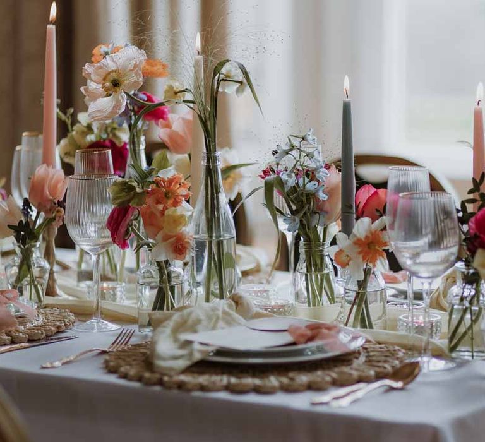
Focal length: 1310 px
**Distance, the floral arrangement near column 305, row 203 to the white dinner plate near column 288, row 352?
A. 31 centimetres
B. 71 centimetres
C. 21 centimetres
D. 47 centimetres**
A

**Say the depth of the clear stemmed glass near column 427, row 245.
A. 74 centimetres
B. 159 centimetres
C. 50 centimetres
D. 108 centimetres**
B

**Camera distance of the tall glass bottle vase near column 212, row 237?
A. 104 centimetres
B. 187 centimetres
C. 58 centimetres
D. 334 centimetres**
B

